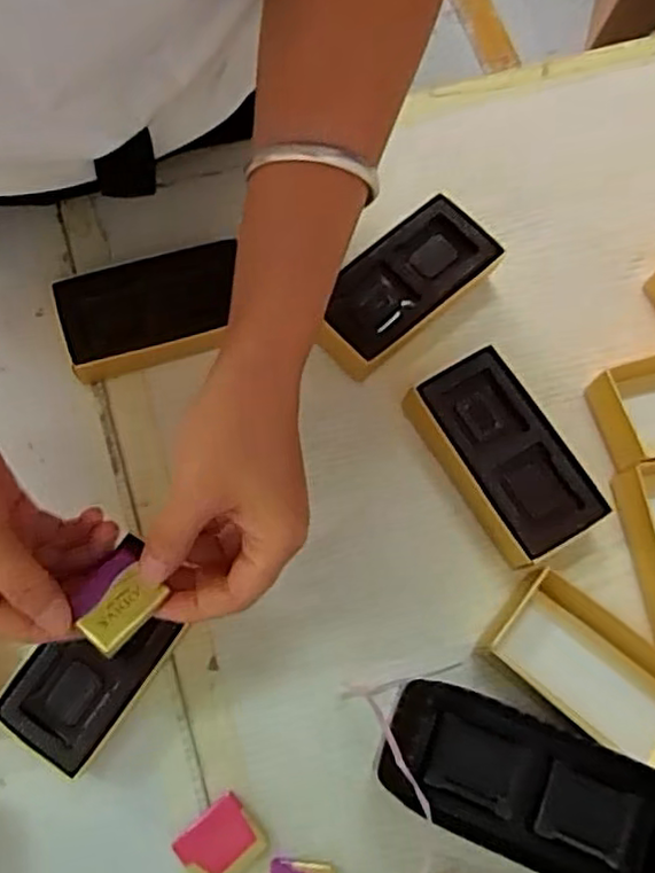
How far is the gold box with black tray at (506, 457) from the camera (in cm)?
40.8
